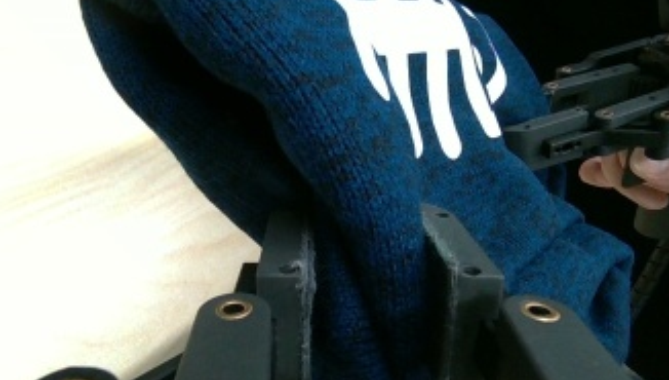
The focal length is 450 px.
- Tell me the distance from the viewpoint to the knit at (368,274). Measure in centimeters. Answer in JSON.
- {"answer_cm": 8.5}
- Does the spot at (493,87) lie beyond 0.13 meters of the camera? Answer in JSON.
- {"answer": true}
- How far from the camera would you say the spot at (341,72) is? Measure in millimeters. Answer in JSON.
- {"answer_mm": 84}
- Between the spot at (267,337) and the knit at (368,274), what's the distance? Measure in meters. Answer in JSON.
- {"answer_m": 0.029}
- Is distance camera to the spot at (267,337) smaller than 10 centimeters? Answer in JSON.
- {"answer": true}
